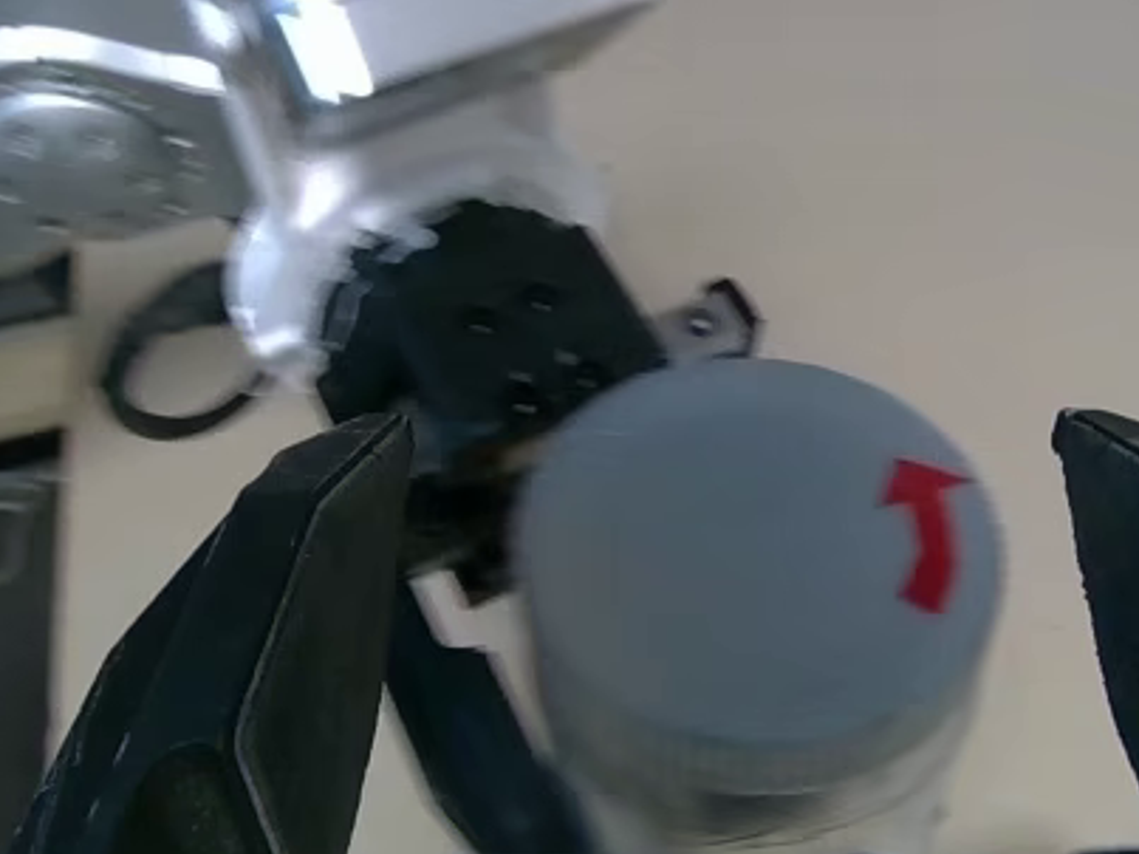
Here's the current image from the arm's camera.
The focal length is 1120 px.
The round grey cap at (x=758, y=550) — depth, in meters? 0.110 m
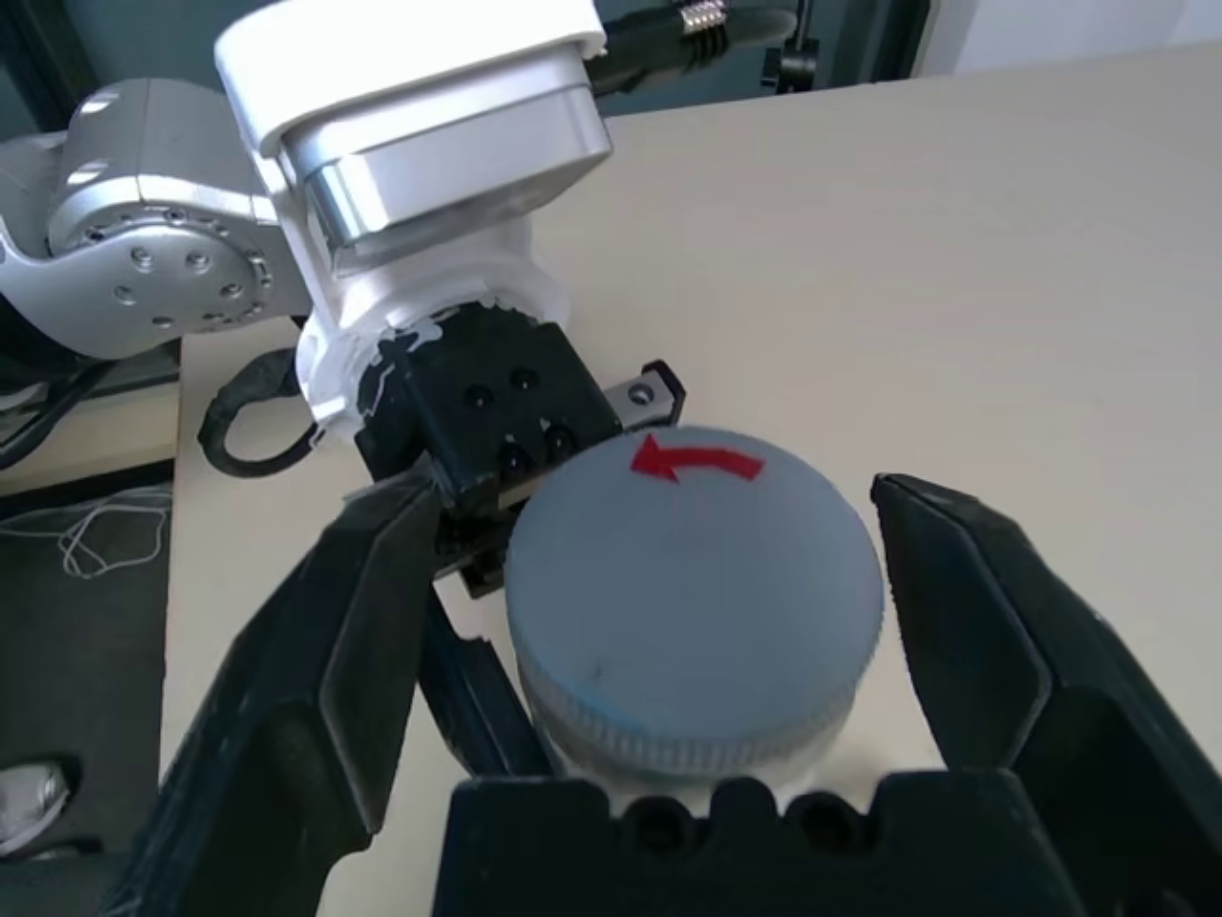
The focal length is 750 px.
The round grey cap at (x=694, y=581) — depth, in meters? 0.101 m
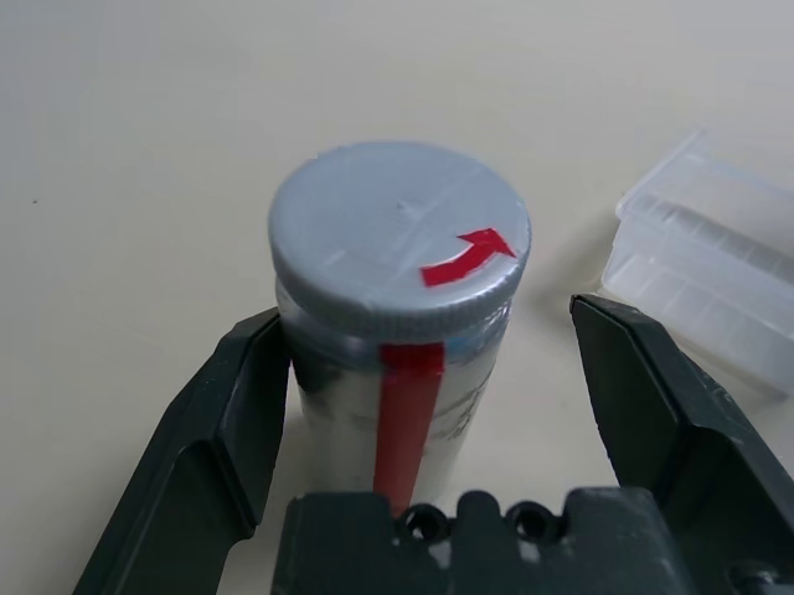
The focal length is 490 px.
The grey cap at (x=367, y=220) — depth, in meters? 0.085 m
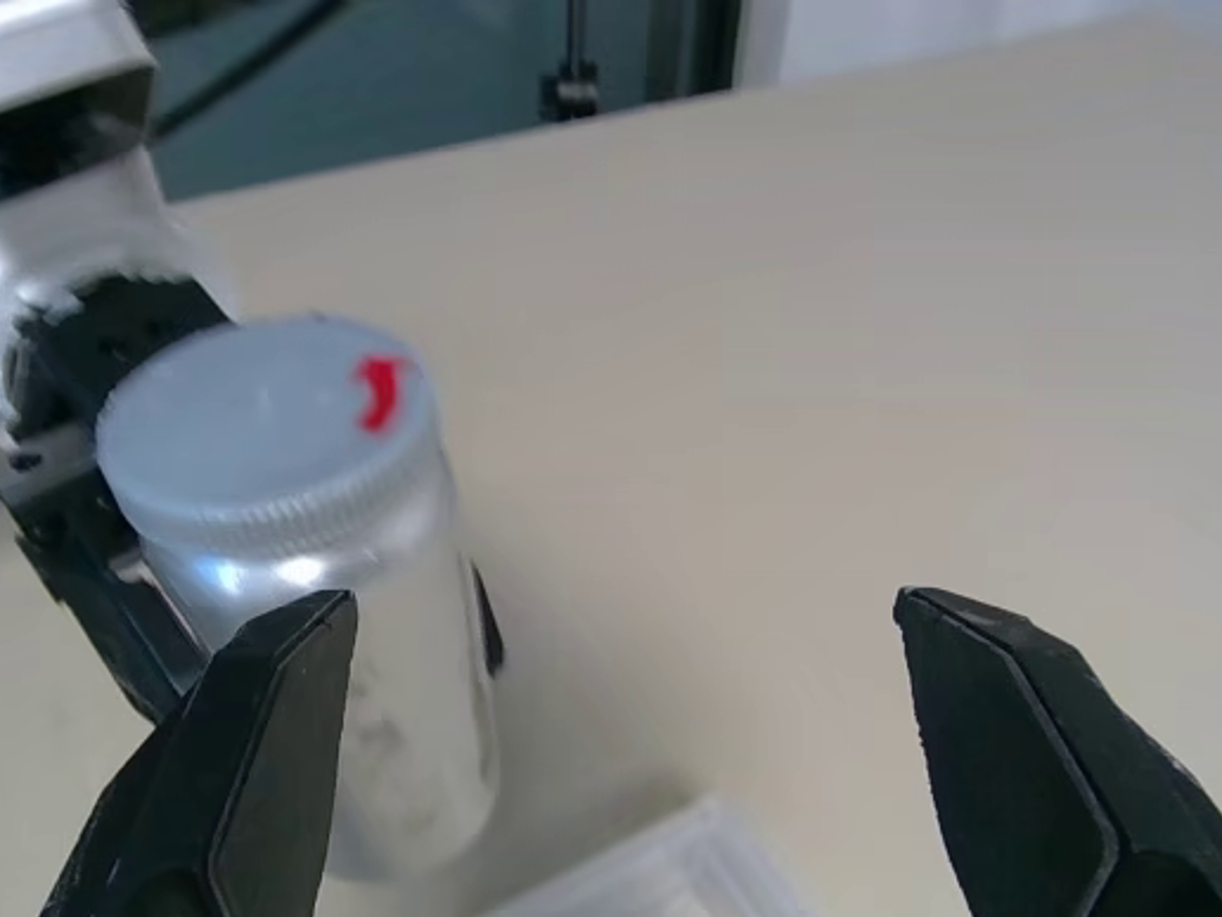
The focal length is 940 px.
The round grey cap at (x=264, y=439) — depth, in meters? 0.137 m
